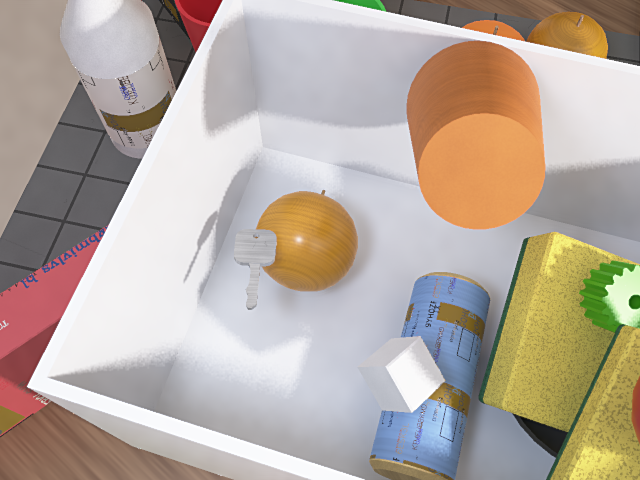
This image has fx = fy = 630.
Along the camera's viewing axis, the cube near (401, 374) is 354 millimetres out.
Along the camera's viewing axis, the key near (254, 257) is 406 millimetres out.
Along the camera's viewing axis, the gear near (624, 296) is 356 millimetres out.
